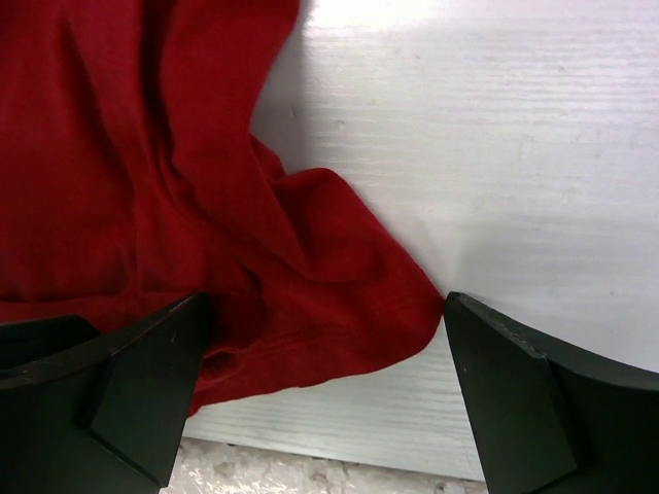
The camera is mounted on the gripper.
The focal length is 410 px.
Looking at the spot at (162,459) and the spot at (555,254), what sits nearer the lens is the spot at (162,459).
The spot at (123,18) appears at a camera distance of 11.5 cm.
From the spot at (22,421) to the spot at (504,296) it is 13.8 cm.
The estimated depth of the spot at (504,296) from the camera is 14.4 cm.
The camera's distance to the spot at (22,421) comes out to 6.0 cm.
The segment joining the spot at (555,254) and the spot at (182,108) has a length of 12.9 cm.
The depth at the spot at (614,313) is 13.8 cm.
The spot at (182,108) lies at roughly 11.9 cm from the camera.
